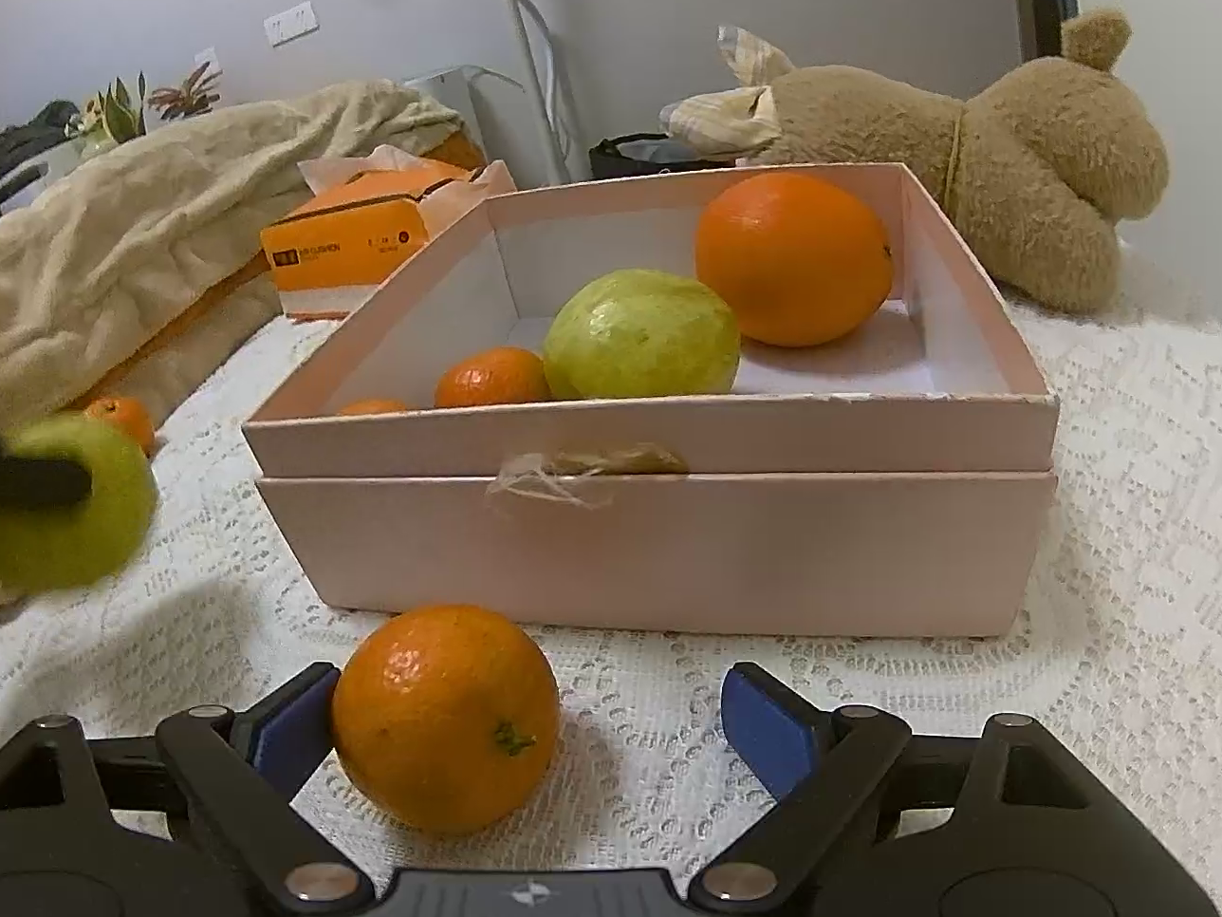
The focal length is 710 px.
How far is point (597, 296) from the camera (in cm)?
21.3
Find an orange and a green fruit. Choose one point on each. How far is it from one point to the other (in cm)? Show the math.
Orange: at (448, 717), depth ≈ 12.4 cm
Green fruit: at (642, 337), depth ≈ 20.1 cm
Gap across the image ≈ 9.9 cm
Depth gap = 20.1 − 12.4 = 7.7 cm
Straight-line distance = √(gap across the image² + depth gap²) = √(9.9² + 7.7²) = 12.5 cm
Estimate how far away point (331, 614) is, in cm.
21.3
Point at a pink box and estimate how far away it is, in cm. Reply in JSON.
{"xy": [666, 551], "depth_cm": 15.6}
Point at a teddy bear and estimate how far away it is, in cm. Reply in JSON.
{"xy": [998, 152], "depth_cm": 23.1}
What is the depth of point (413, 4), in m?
1.471
